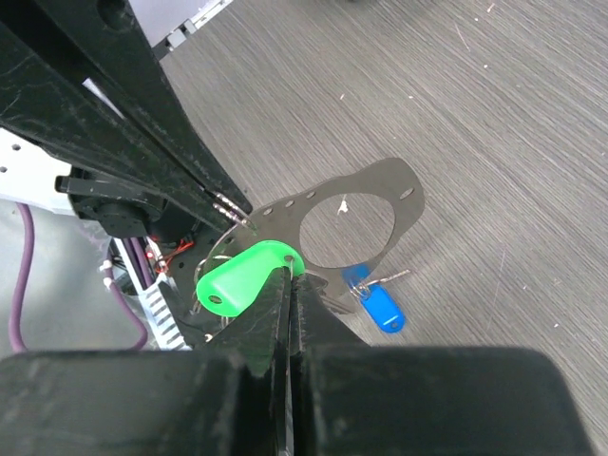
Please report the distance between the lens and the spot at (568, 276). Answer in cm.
31.7 centimeters
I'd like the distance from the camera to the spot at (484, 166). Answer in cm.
36.2 centimeters
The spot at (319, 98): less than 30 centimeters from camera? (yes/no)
no
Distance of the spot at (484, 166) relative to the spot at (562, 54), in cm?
12.7 centimeters
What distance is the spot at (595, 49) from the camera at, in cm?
36.3 centimeters
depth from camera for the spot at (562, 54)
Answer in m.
0.370 meters
